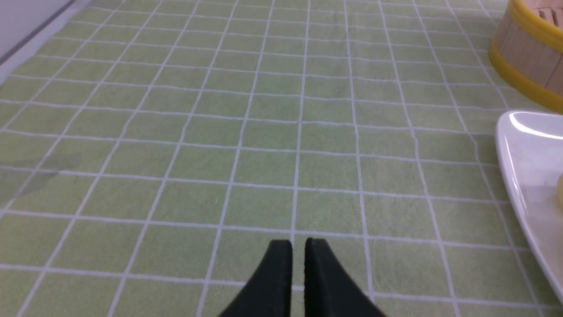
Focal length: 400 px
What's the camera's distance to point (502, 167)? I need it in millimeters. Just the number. 278
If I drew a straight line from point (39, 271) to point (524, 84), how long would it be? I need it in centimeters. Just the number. 41.5
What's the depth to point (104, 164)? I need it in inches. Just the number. 11.5
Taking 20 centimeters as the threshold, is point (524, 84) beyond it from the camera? yes
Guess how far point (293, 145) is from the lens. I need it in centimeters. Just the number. 31.6
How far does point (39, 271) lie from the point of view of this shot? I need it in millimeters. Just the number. 230
